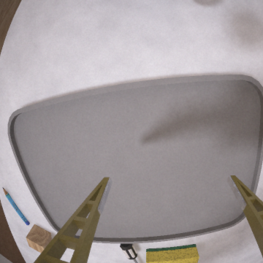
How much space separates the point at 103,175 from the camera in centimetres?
17.4

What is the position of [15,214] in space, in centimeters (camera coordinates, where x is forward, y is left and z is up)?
(24.0, 25.4, -16.8)

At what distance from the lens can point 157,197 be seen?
0.176m

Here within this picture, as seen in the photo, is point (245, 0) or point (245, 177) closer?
point (245, 0)

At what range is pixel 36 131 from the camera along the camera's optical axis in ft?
0.556

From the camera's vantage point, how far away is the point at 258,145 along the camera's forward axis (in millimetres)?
142

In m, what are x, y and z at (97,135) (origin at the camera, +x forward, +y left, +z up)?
(0.161, 0.035, -0.004)

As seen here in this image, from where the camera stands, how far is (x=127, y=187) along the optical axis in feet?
0.576

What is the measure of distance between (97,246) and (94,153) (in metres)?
0.194

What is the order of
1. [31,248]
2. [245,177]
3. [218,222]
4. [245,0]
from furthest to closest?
[31,248], [218,222], [245,177], [245,0]

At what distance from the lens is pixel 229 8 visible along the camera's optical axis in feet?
0.351

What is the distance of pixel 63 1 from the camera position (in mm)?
125

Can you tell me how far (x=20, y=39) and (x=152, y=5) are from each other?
0.533 ft

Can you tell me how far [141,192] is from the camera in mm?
176

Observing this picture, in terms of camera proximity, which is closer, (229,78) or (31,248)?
(229,78)

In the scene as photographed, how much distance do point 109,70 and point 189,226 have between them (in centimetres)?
22.6

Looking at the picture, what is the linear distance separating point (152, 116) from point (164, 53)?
61 mm
